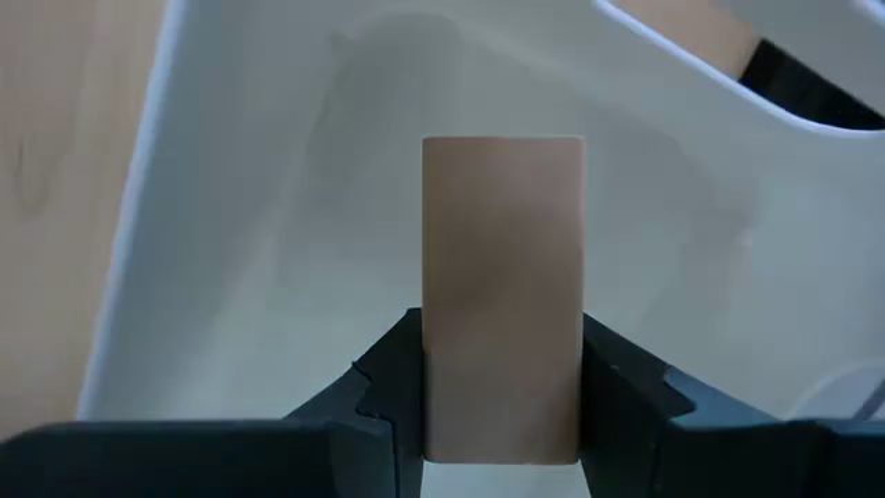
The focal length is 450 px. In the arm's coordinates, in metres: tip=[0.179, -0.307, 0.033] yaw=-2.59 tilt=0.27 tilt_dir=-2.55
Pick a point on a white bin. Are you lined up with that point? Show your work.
White bin: pixel (249, 277)
Where the gripper would land: (487, 331)
Offset right in the picture ≈ -0.061 m
Offset up in the picture ≈ 0.000 m
Picture right, in the arm's axes = (cos(yaw), sin(yaw)) = (cos(-2.59), sin(-2.59)) = (-0.852, -0.524)
Picture up, in the arm's axes = (-sin(yaw), cos(yaw)) = (0.524, -0.852)
Move = offset right * picture right + offset up * picture up = -0.061 * (-0.852, -0.524) + 0.000 * (0.524, -0.852) = (0.052, 0.032) m
Goal = tip + move = (0.179, -0.307) + (0.052, 0.032) = (0.231, -0.275) m
Length of the move = sqrt(0.052^2 + 0.032^2) = 0.061 m
Lined up (within 0.02 m)? 0.061 >= 0.02, so no
